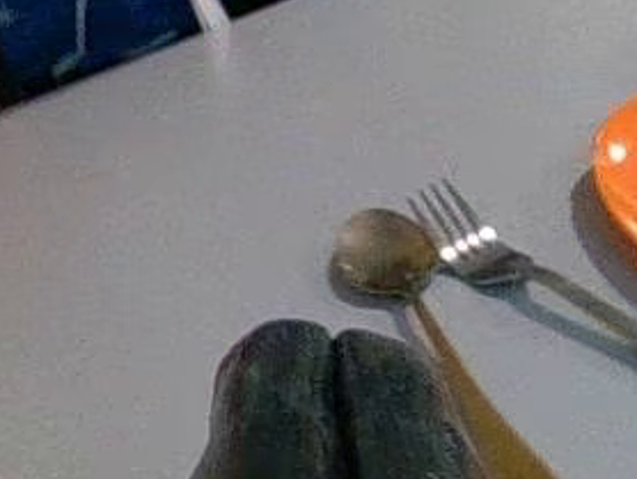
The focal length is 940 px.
The spoon at (441, 347) is how far from the camera in centimetres? Leave out the unit.
Answer: 34.4
How far into the scene is point (431, 260), counting from the camera in centimetres? Leave out the unit.
Answer: 39.5
How far is point (473, 349) from where the picture was taken in centimetres? Leave out the unit.
Answer: 34.4
Can you tell how far point (276, 273) is from the camera in centimetres? Leave out the unit.
Answer: 42.4
Point (397, 166) is how far from the camera in centimetres? Leave out the unit.
Answer: 49.0
Which is at a greater distance from the camera, point (12, 72) or point (67, 443)?
Answer: point (12, 72)
depth from camera for point (49, 434)
Answer in centimetres. Leave out the unit.
Answer: 36.6
